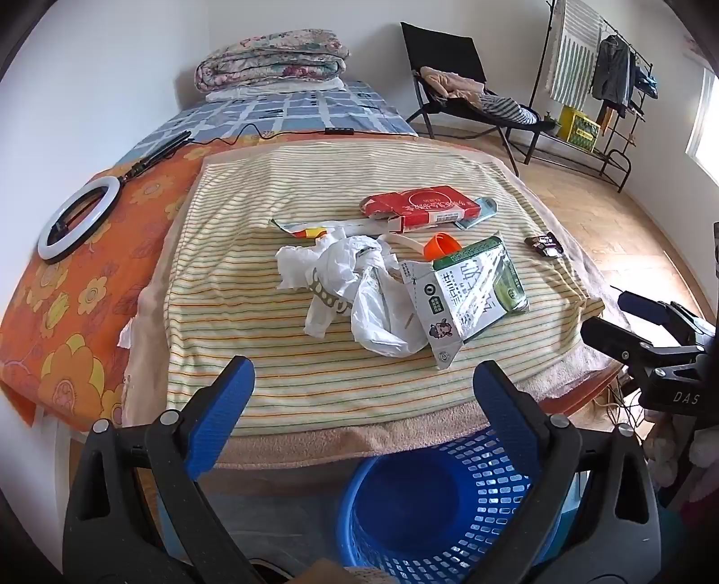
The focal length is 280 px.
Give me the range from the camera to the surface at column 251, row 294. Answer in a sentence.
It's roughly 25.4 centimetres from the lens.
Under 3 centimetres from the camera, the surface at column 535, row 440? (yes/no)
no
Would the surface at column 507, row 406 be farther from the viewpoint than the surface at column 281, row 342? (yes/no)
no
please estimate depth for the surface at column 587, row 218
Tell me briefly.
Maybe 115.7 centimetres.
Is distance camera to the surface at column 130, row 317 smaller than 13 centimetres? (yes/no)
no
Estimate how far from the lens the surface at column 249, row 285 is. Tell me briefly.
Maybe 26.1 centimetres.
